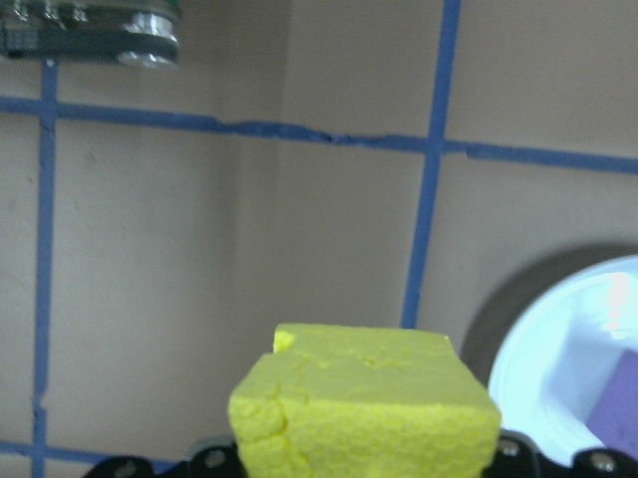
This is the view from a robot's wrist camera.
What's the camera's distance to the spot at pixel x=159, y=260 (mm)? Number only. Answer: 328
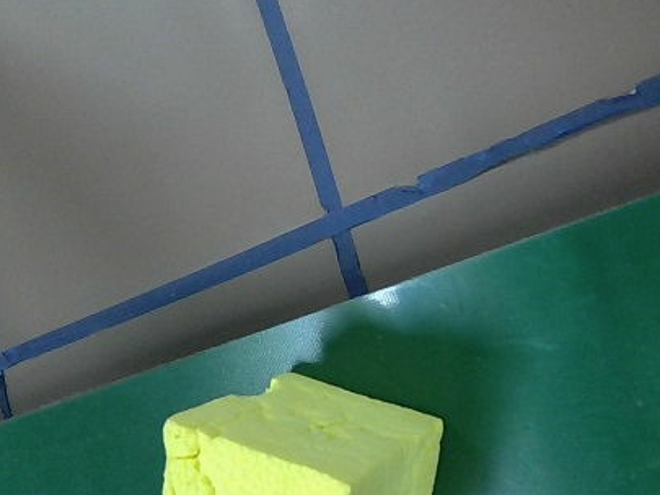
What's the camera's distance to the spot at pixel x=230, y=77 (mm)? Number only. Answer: 359
